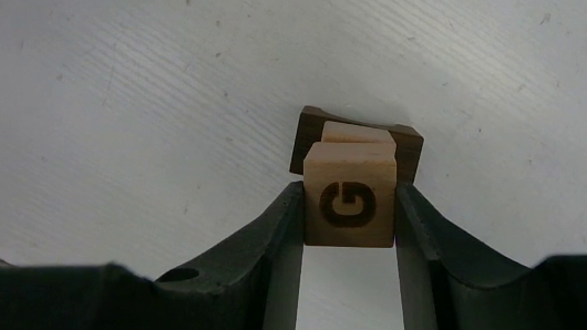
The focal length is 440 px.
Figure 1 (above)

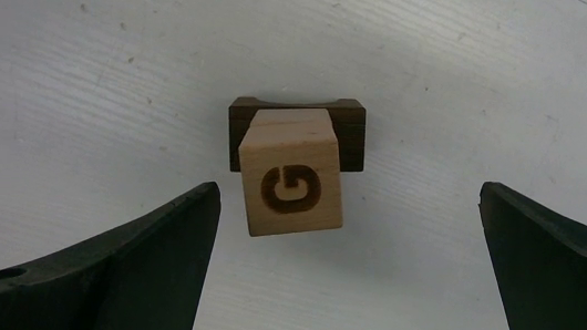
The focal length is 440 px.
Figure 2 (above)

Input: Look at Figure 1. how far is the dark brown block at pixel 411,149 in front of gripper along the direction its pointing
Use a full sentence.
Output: The forward distance from the fingertips along the tool axis to the dark brown block at pixel 411,149 is 0.035 m.
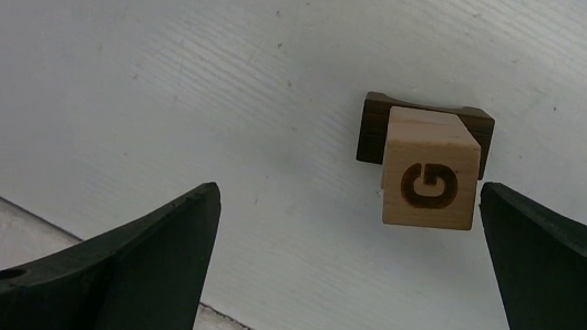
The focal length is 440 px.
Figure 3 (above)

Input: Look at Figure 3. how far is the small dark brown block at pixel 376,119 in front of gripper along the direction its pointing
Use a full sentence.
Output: The remaining forward travel before the fingers are even with the small dark brown block at pixel 376,119 is 0.049 m.
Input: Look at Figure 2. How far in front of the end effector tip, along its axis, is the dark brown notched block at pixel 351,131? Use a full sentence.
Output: Measured along the approach axis, the fingertips are short of the dark brown notched block at pixel 351,131 by 0.041 m.
